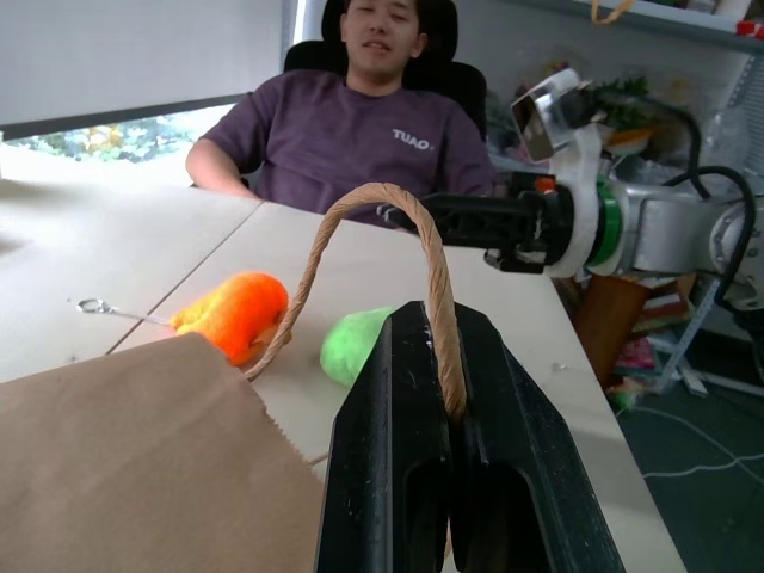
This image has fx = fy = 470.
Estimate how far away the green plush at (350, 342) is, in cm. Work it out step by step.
Real size ≈ 5.8 cm
Edge pixels: (331, 377), (367, 311)
Size in the image = √((367 − 331)² + (377 − 311)²) = 75 px
Distance = focal length × real size / size in the image = 470 × 5.8 / 75 = 36.3 cm
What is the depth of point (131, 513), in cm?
12.9
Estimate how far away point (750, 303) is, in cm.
28.1
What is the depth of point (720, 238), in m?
0.281
